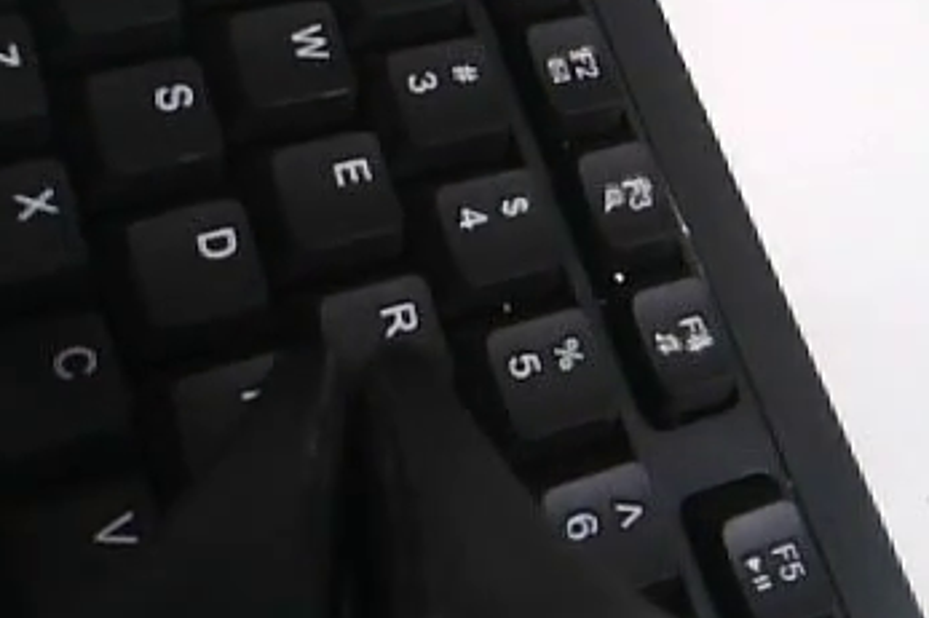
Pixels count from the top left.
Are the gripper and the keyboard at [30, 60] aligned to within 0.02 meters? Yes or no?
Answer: no
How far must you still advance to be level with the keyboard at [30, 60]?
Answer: 52 millimeters
